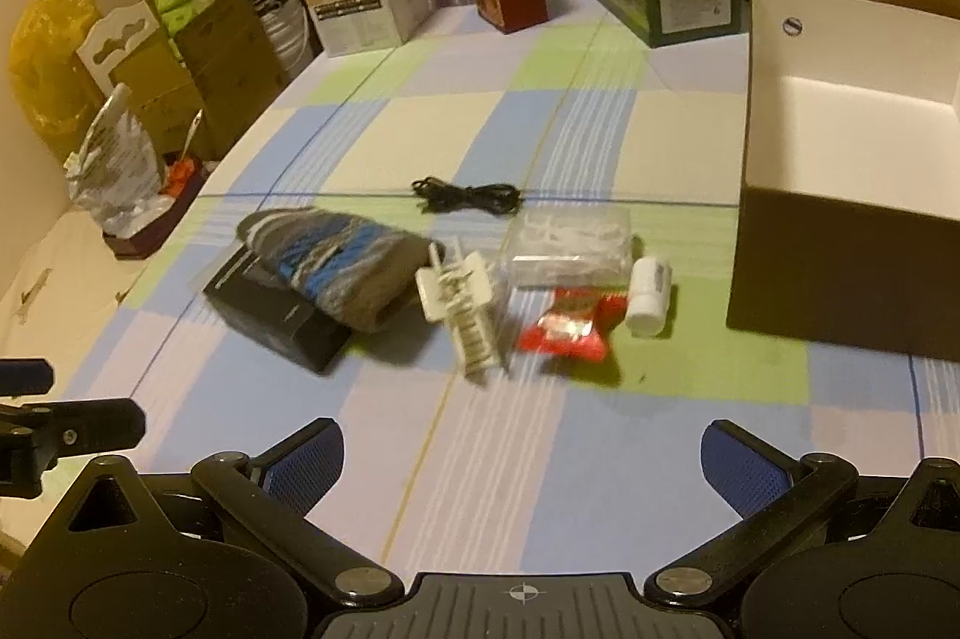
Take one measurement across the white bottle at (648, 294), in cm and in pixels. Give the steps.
Actual size ≈ 5.2 cm
Edge pixels: (644, 337), (653, 257)
Apparent size = √((653 - 644)² + (337 - 257)²) = 81 px
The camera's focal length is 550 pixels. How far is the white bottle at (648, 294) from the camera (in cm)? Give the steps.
Depth = focal length × actual size / apparent size = 550 × 5.2 / 81 = 35.3 cm
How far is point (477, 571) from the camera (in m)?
0.260
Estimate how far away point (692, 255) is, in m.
0.378
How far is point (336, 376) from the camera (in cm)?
36.3
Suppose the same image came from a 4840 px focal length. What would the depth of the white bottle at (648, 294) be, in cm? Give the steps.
Depth = focal length × actual size / apparent size = 4840 × 5.2 / 81 = 310.7 cm
